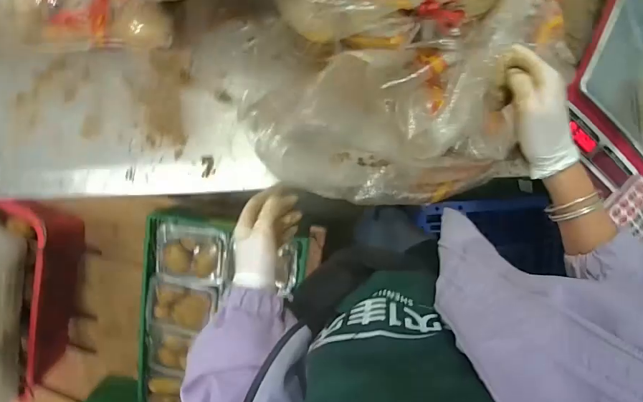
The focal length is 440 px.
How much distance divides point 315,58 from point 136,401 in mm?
1063

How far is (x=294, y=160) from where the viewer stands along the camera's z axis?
523 millimetres

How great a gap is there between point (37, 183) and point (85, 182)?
91 millimetres

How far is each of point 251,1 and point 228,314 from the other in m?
0.40

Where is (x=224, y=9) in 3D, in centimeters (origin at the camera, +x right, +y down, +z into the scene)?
(-13.1, -26.0, 55.0)

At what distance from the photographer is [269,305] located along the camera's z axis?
44.0 centimetres

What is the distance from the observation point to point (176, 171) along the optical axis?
22.12 inches

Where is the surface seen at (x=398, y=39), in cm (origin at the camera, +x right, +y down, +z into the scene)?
(9.1, -18.6, 48.1)

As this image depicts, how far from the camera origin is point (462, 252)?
40.4cm

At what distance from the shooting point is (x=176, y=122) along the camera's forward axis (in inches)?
22.28

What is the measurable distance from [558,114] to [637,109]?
0.24m

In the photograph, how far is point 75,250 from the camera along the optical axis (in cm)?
120.2

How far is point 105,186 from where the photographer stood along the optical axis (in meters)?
0.57

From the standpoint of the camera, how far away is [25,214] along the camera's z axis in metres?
0.96

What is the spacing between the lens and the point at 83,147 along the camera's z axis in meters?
0.56

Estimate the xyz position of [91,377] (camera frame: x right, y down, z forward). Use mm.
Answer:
(-819, 655, 1346)
